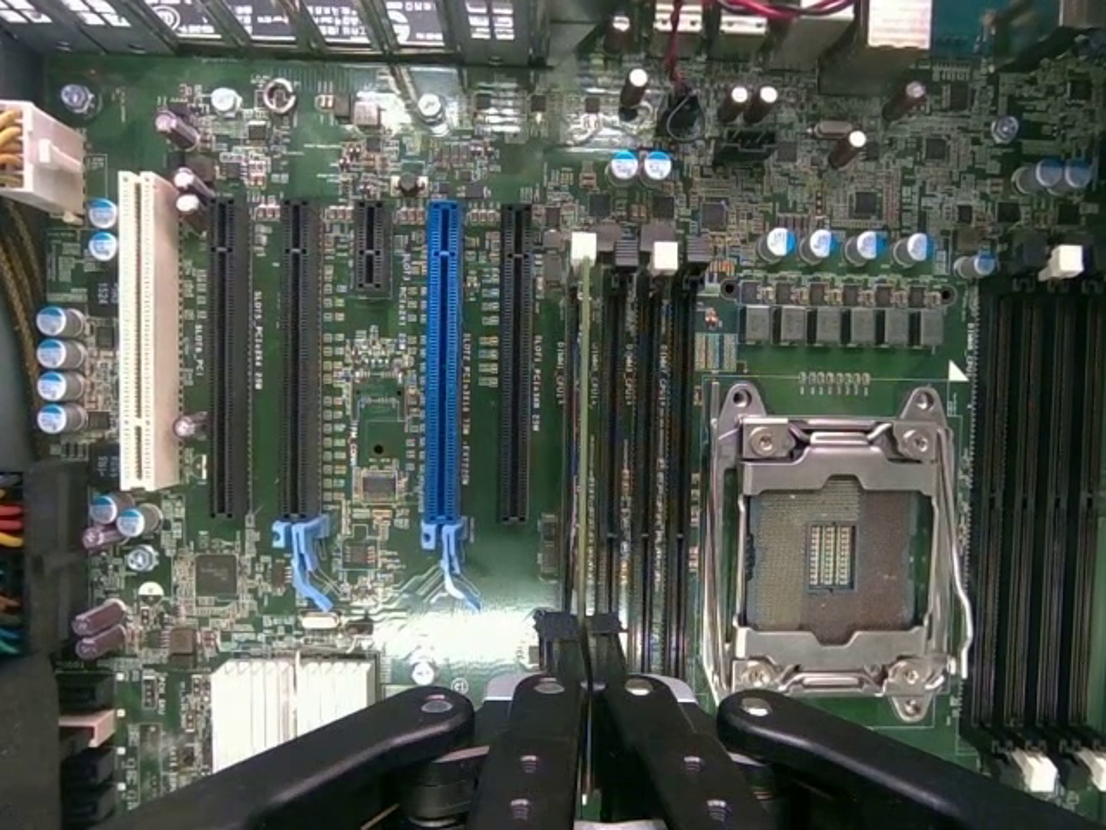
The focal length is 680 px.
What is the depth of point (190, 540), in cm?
20.0
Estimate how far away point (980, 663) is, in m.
0.21
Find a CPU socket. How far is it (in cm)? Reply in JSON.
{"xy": [832, 552], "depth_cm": 20.4}
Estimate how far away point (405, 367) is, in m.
0.20
